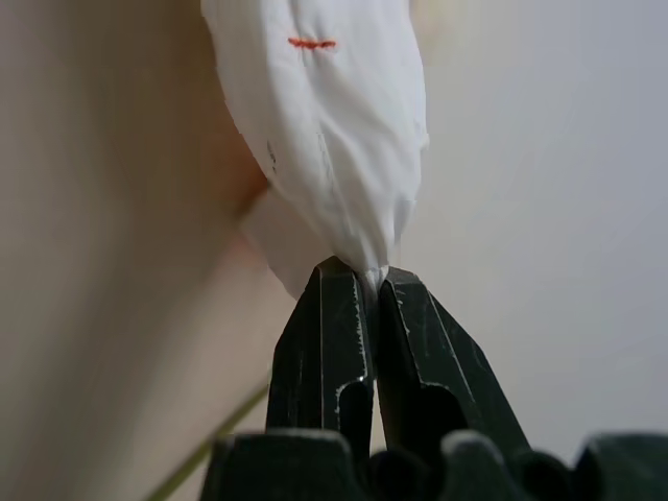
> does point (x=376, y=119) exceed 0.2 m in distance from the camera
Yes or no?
No
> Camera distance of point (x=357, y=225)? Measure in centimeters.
8 cm
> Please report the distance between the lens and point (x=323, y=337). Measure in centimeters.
7 cm
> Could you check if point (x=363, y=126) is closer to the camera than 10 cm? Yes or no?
Yes
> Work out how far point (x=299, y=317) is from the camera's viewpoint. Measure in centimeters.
7 cm
